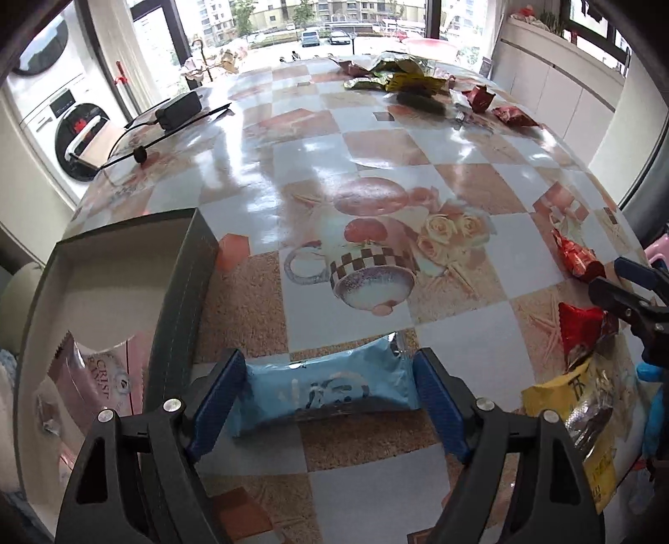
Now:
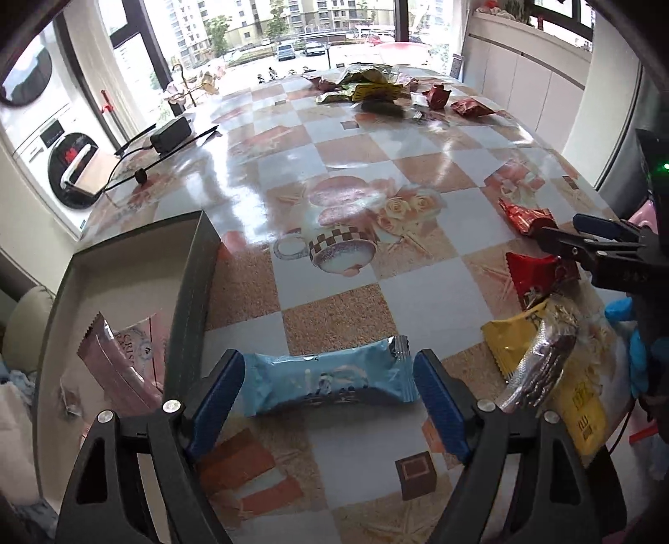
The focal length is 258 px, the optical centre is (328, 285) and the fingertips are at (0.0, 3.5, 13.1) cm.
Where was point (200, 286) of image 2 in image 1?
[189, 303]
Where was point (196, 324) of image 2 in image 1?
[183, 350]
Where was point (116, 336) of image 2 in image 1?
[88, 360]
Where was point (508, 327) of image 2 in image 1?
[550, 394]
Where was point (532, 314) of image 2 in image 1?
[574, 379]
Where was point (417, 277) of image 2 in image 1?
[461, 323]
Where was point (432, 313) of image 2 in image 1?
[474, 372]
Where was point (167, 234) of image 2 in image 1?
[156, 231]
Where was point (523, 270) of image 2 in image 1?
[572, 324]
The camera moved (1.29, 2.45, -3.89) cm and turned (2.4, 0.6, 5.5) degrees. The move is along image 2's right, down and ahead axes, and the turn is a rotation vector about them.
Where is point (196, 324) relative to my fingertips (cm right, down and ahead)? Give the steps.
In image 1: (183, 350)
Lens distortion: too large to triangulate
Depth ~ 14.9 cm
Right of the camera ~ -8.5 cm
Down from the camera ~ 2.5 cm
From the fingertips = (right, down, depth) - fingertips = (-8.5, 2.5, 14.9) - (0.0, 3.5, 13.1) = (-8.5, -1.0, 1.8) cm
Between the fingers? no
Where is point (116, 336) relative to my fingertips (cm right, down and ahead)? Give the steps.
In image 1: (88, 360)
Lens distortion: too large to triangulate
Depth ~ 13.1 cm
Right of the camera ~ -14.7 cm
Down from the camera ~ 3.5 cm
From the fingertips = (right, down, depth) - fingertips = (-14.7, 3.5, 13.1) - (0.0, 3.5, 13.1) = (-14.7, 0.0, 0.0) cm
Between the fingers? no
